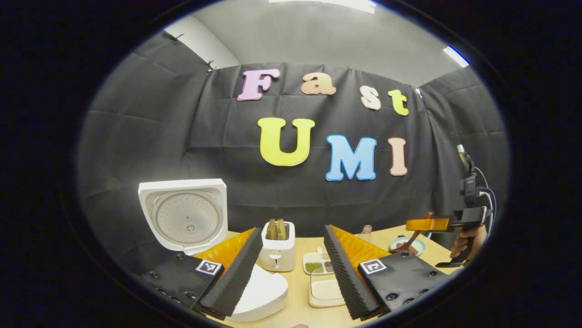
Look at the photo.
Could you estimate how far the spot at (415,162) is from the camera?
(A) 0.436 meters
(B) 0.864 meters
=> B
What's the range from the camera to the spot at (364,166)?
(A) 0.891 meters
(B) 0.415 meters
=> A
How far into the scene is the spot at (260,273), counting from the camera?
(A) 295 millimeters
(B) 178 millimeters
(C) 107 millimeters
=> A
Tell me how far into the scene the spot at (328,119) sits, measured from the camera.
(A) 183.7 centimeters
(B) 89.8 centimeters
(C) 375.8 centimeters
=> B
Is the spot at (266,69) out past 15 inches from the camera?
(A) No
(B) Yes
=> B
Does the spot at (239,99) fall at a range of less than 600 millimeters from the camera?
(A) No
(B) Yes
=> A
